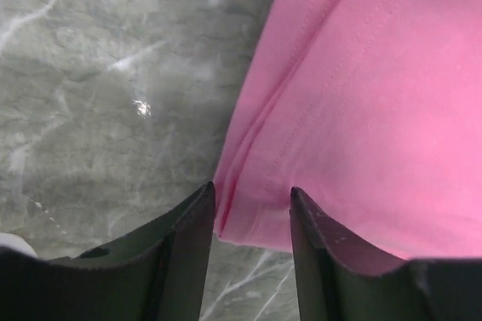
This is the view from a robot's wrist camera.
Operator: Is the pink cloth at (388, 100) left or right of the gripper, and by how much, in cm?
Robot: right by 6.2cm
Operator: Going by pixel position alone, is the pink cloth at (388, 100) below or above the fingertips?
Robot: above
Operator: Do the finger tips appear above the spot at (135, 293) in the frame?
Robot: yep
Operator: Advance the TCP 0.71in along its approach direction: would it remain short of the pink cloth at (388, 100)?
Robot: yep
